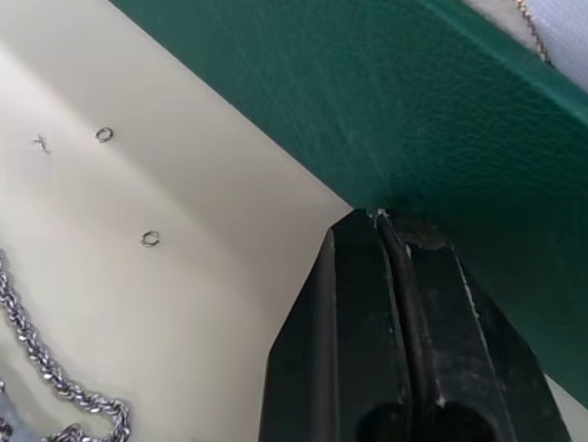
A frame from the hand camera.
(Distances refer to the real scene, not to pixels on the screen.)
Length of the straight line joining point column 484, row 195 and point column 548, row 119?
1.7 cm
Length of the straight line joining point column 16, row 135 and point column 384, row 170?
7.5 cm
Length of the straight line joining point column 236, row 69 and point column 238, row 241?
3.3 cm
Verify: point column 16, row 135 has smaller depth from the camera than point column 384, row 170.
No
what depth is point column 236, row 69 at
10.4 cm
